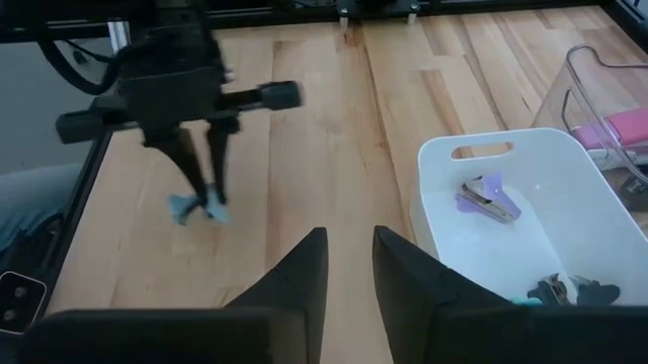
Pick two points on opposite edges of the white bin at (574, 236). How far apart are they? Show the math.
Actual size ≈ 14.3 cm
Edge pixels: (527, 292), (536, 129)
Size in the image = √((536 − 527)² + (292 − 129)²) = 163 px
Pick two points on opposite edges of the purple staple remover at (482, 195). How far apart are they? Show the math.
Actual size ≈ 4.2 cm
Edge pixels: (474, 179), (493, 218)
Size in the image = √((493 − 474)² + (218 − 179)²) = 43 px
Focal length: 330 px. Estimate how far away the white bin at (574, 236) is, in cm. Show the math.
Distance from the camera = focal length × actual size ÷ size in the image = 330 × 14.3 ÷ 163 = 29.0 cm
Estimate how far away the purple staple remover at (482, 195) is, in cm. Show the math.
Distance from the camera = focal length × actual size ÷ size in the image = 330 × 4.2 ÷ 43 = 32.2 cm
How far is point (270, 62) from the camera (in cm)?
47.2
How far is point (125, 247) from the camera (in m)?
0.321
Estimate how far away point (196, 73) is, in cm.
20.1
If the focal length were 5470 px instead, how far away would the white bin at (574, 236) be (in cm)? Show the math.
Distance from the camera = focal length × actual size ÷ size in the image = 5470 × 14.3 ÷ 163 = 479.9 cm
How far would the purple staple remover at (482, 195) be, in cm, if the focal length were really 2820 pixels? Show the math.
Distance from the camera = focal length × actual size ÷ size in the image = 2820 × 4.2 ÷ 43 = 275.4 cm
